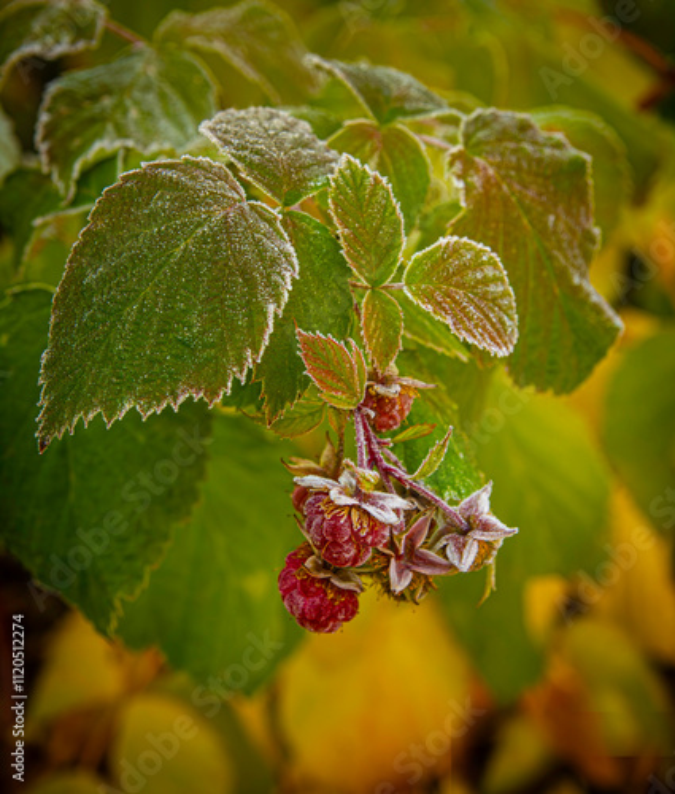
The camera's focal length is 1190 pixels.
[request] Estimate depth: the red raspberry at (x=315, y=596). In inches, please.
[reply] 8.6
[request] Tell me: the point at (x=138, y=507) or the point at (x=116, y=375), which is nearer the camera?
[reply] point at (x=116, y=375)
[request] Who is nearer to the camera, the berry cluster at (x=378, y=524) or the point at (x=154, y=488)?
[reply] berry cluster at (x=378, y=524)
[request] depth of the point at (x=529, y=202)
In inches, please.
[reply] 11.0
